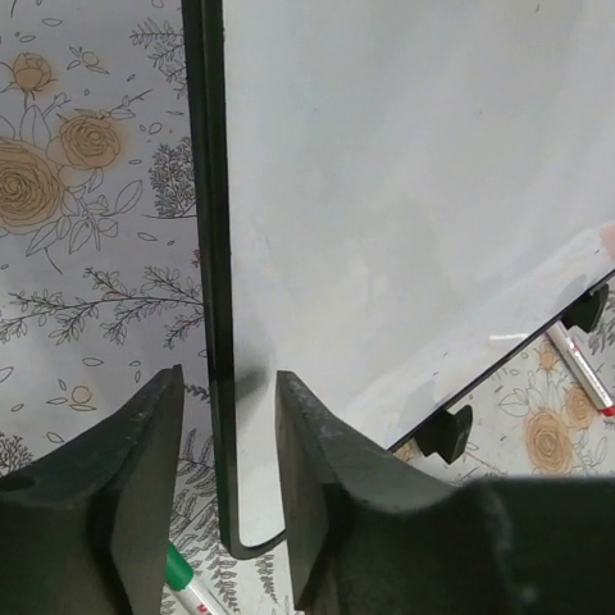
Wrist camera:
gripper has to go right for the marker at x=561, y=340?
Yes.
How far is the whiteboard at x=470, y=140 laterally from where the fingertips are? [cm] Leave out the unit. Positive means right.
+7.2
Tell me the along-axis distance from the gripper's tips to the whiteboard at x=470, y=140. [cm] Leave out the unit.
6.1
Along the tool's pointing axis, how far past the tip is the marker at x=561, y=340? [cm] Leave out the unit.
12.9
